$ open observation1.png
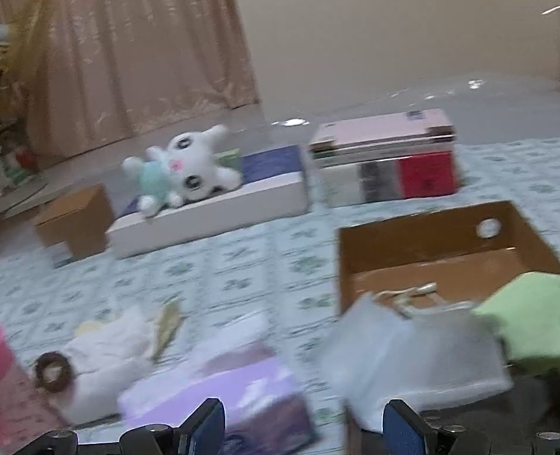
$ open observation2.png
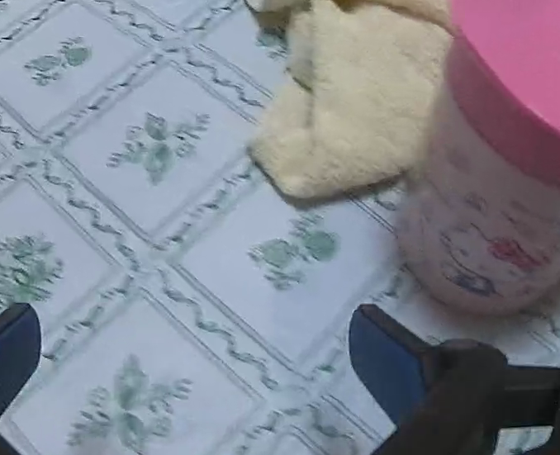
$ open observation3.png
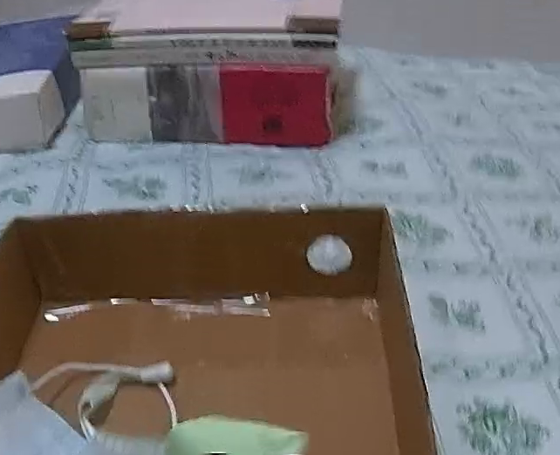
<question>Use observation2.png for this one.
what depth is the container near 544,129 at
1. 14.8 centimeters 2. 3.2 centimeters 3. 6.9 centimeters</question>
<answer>1.</answer>
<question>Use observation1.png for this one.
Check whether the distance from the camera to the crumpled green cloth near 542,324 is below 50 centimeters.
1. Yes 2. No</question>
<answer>1.</answer>
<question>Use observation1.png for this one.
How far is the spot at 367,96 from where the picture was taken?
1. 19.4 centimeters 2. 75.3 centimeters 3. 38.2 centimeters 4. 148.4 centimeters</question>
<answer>4.</answer>
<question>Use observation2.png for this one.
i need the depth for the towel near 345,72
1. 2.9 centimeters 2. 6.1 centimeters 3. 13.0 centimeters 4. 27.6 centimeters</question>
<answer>4.</answer>
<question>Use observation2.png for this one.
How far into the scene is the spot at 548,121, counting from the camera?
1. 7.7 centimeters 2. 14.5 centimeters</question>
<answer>2.</answer>
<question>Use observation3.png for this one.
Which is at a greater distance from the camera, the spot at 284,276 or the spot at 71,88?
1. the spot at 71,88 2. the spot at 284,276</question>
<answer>1.</answer>
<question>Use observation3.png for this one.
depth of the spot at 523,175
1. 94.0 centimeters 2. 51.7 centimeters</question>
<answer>2.</answer>
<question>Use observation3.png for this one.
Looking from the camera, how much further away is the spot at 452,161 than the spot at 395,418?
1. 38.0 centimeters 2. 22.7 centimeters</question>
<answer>2.</answer>
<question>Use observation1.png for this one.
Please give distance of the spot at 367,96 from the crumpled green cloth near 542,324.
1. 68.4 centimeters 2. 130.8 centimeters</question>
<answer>2.</answer>
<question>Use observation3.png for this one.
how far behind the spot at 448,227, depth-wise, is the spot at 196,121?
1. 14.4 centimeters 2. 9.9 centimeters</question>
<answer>2.</answer>
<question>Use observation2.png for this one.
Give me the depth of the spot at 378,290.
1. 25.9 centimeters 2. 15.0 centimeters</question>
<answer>1.</answer>
